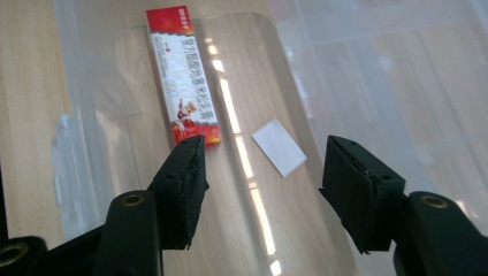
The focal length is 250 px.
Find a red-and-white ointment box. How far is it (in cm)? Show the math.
Position in the image: (178, 60)
Endpoints: (161, 82), (203, 71)
Apparent size = sqrt((203 - 161)^2 + (82 - 71)^2) = 43 px
Actual size ≈ 3.8 cm
Distance from the camera = focal length * actual size / apparent size = 250 * 3.8 / 43 = 22.1 cm
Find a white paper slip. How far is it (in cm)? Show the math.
Position in the image: (286, 154)
Endpoints: (264, 127), (295, 167)
Apparent size = sqrt((295 - 264)^2 + (167 - 127)^2) = 51 px
Actual size ≈ 5.0 cm
Distance from the camera = focal length * actual size / apparent size = 250 * 5.0 / 51 = 24.5 cm
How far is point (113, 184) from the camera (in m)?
0.217
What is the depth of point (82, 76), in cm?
23.3
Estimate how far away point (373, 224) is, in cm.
7.2
